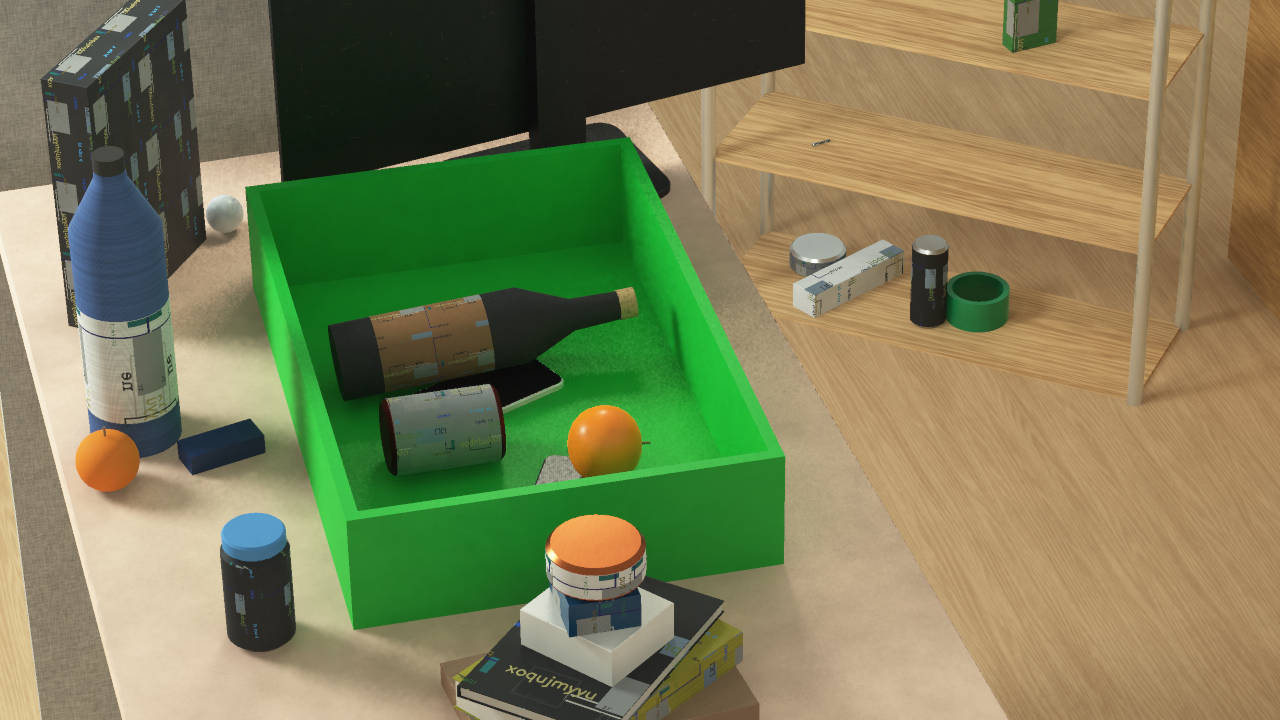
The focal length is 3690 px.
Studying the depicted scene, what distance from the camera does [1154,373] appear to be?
5325mm

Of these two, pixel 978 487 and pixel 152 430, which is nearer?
pixel 152 430

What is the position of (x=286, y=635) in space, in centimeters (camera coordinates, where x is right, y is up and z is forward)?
(-31.4, -24.5, 327.5)

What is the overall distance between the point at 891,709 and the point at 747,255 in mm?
2447

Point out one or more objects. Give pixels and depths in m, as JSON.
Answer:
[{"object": "can", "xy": [442, 429], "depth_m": 3.462}, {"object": "jar", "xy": [257, 582], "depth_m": 3.229}]

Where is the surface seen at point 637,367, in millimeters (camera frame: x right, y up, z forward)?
(-2, -7, 3654)

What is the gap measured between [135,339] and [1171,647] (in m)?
1.80

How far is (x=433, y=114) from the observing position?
3.85 metres

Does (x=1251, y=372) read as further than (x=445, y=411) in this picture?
Yes

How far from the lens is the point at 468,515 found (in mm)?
3266

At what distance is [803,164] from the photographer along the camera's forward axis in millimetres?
5344

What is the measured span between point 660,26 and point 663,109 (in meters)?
2.08

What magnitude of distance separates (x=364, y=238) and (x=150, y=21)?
1.029 ft

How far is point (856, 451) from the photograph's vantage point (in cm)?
516.7

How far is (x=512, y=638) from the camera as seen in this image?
3.18 m

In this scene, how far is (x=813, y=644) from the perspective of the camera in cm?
327.8

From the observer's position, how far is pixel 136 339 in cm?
346.4
